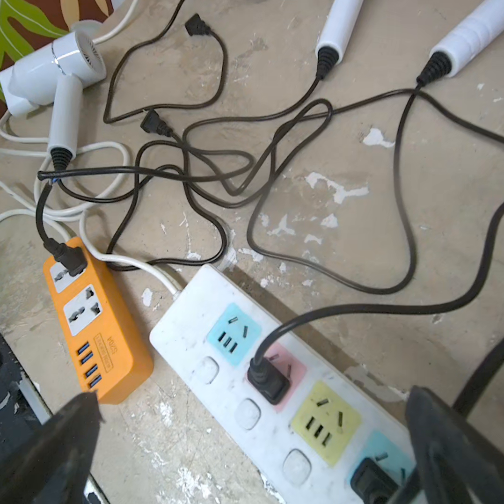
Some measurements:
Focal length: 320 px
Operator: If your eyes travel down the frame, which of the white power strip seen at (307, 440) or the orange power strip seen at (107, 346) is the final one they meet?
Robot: The white power strip
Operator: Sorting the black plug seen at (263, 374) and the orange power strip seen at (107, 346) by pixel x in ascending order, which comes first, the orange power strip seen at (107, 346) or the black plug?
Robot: The orange power strip
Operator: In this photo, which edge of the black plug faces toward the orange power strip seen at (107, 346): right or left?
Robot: Left
